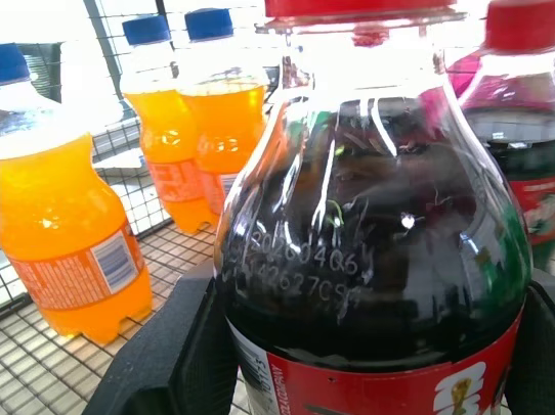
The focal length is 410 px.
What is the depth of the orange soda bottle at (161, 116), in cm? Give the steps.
True span ≈ 16.1 cm
Edges: (134, 19), (193, 231)
Apparent span = √((193 - 134)² + (231 - 19)²) = 220 px
Distance = focal length × true span / apparent span = 410 × 16.1 / 220 = 30.0 cm
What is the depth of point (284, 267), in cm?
6.3
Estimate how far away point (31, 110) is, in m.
0.194
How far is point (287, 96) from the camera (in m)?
0.072
